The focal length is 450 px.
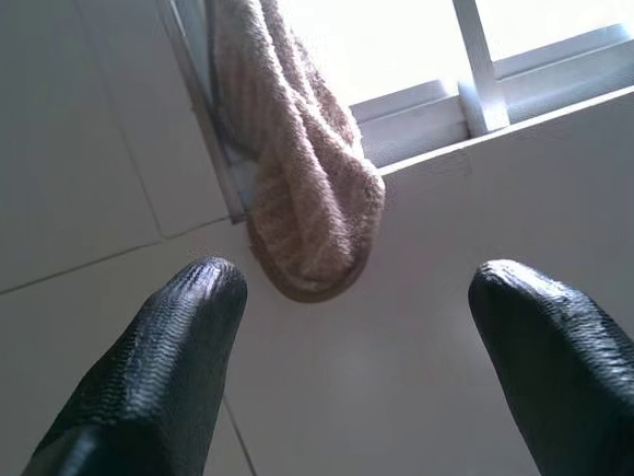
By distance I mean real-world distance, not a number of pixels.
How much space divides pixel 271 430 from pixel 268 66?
215 millimetres

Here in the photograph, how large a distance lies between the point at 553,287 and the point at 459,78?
29.4 cm

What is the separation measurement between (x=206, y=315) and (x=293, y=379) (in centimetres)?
20.8

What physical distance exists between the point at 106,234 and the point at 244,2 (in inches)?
6.00

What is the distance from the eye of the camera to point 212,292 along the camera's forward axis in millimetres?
86

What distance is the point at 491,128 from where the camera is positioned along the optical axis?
32.1cm

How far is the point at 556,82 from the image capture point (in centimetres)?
35.4

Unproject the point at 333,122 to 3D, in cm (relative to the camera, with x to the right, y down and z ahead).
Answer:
(1.1, -7.5, 28.5)

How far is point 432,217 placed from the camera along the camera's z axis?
27.0cm

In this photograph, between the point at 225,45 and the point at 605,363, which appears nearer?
the point at 605,363

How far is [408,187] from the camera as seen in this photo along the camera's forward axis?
0.27 metres

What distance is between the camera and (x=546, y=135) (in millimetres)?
273

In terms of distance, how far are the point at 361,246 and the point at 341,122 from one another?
104 mm

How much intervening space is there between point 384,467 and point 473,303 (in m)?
0.23

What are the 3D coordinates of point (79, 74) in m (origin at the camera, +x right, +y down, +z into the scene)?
(-0.135, -0.092, 0.253)

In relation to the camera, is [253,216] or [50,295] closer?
[253,216]

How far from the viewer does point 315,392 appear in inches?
10.92

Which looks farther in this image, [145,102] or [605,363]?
[145,102]

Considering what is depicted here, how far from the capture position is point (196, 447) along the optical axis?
0.235 ft

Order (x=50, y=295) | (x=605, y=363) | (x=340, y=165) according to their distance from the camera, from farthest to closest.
(x=50, y=295) > (x=340, y=165) > (x=605, y=363)

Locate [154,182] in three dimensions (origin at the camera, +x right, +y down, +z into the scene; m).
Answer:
(-0.095, -0.033, 0.261)

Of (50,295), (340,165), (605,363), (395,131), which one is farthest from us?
(395,131)

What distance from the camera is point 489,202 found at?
27.3 centimetres
